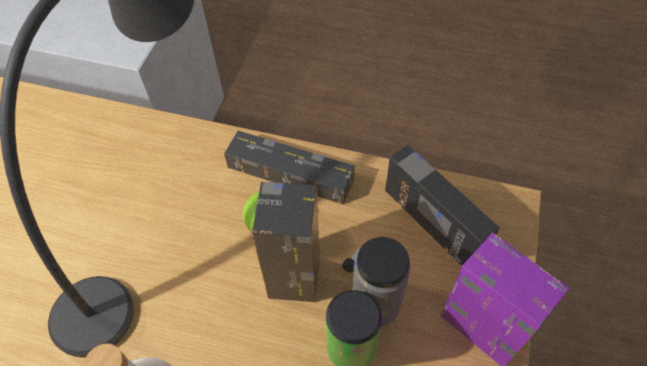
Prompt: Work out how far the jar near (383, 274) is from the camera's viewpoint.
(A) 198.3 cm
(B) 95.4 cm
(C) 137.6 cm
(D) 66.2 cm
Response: (D)

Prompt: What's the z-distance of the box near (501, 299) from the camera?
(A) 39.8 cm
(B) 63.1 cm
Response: (B)

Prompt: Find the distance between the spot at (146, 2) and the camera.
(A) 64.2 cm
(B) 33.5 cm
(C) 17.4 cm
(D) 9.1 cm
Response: (A)

